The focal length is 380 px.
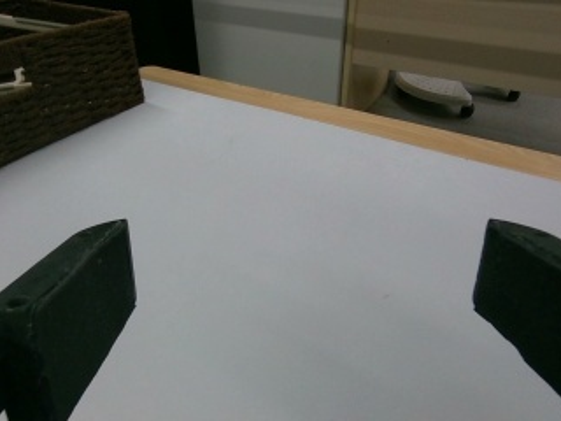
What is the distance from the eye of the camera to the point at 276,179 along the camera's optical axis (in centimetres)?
39.0

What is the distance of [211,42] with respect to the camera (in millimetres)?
1715

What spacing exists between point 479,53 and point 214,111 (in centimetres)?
110.1

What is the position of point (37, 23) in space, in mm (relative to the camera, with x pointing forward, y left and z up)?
(553, 362, 279)

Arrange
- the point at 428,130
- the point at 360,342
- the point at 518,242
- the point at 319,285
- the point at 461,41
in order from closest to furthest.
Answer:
the point at 518,242 < the point at 360,342 < the point at 319,285 < the point at 428,130 < the point at 461,41

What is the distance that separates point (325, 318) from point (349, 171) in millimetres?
185

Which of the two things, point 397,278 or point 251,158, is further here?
point 251,158

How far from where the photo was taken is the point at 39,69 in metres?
0.411

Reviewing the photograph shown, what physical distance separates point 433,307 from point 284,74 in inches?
59.36

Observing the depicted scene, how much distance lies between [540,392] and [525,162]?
30.1 cm

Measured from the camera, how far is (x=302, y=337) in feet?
0.821

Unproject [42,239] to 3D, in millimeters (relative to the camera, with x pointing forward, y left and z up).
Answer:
(326, 208, -25)

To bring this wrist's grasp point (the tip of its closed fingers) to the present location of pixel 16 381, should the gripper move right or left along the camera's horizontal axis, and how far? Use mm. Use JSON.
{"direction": "left", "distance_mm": 48}

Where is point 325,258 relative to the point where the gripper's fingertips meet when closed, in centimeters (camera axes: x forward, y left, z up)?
(19.2, -3.0, -3.2)

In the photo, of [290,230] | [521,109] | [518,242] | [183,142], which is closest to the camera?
[518,242]

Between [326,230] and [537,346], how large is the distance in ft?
0.822

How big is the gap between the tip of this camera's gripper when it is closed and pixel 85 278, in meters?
0.060

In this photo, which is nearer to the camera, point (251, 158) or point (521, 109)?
point (251, 158)

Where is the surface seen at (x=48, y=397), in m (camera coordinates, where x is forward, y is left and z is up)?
(0.061, 0.038, -0.031)

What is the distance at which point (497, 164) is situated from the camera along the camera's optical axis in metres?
0.438

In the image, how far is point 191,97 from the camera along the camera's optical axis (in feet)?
1.831

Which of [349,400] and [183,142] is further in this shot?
[183,142]

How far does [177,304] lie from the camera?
271mm

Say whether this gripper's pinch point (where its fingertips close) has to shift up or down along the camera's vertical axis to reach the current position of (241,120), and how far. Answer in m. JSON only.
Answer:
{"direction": "up", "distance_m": 0.124}

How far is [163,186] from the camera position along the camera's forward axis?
1.262ft

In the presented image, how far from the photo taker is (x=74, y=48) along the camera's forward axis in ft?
1.426

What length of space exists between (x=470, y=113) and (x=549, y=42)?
64.4 cm
